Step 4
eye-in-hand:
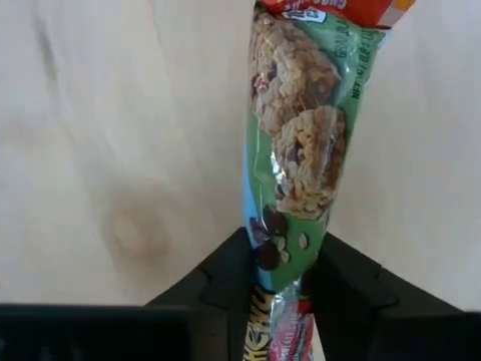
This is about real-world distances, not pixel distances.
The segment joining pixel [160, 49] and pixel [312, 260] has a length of 96 mm.
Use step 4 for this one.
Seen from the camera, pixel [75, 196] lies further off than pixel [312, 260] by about 47 mm.
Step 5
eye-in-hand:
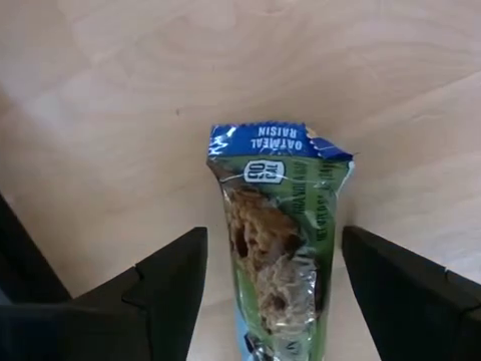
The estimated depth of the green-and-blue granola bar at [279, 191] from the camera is 90 mm.
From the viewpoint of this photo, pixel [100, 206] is 116 mm away.
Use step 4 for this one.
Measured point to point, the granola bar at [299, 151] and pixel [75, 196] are 97 mm apart.
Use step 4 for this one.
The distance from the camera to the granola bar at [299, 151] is 74 mm.
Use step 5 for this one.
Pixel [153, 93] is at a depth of 102 mm.
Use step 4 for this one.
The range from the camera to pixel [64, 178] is 127 mm.
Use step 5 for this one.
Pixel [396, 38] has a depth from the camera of 92 mm.
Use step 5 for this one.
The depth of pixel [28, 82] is 104 mm.
